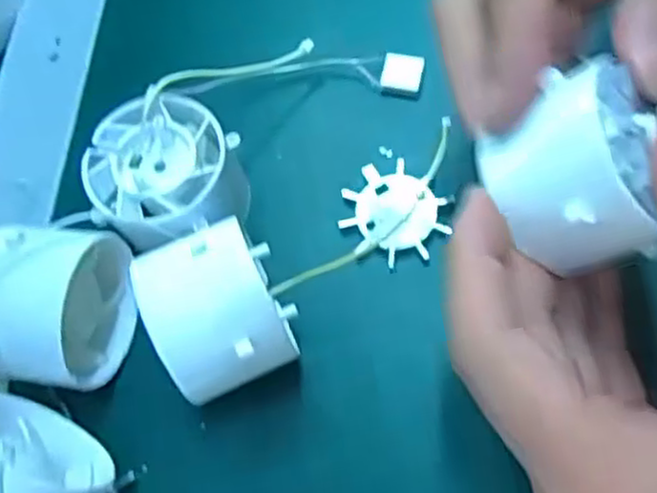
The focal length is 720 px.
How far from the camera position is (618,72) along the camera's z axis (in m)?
0.181

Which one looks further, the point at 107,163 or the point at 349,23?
the point at 349,23

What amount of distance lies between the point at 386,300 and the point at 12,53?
0.197m

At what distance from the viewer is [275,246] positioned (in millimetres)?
268

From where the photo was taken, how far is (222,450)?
244 millimetres

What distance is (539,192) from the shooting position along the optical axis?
0.185m

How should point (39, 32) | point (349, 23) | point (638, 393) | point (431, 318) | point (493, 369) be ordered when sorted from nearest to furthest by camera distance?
point (493, 369)
point (638, 393)
point (431, 318)
point (39, 32)
point (349, 23)

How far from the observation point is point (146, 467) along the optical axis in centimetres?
24.2

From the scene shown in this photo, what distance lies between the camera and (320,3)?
0.362 metres

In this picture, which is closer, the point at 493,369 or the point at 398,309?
the point at 493,369

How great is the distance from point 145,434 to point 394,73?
6.40 inches

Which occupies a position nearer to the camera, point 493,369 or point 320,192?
point 493,369

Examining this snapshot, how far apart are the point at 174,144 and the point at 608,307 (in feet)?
0.505

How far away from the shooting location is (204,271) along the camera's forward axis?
0.226 m

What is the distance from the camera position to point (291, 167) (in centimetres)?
28.2

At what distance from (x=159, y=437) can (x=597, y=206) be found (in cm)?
15.9

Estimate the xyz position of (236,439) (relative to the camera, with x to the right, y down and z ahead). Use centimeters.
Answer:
(-3.1, 6.5, 24.6)

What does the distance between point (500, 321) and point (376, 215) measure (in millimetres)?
102

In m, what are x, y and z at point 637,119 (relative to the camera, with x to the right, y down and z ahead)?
(0.076, -0.031, 0.175)

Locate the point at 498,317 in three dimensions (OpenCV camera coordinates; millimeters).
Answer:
(40, 17, 169)

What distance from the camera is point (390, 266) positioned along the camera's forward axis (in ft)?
0.843

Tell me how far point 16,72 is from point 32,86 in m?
0.012

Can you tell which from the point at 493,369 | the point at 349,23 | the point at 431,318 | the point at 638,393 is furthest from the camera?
the point at 349,23
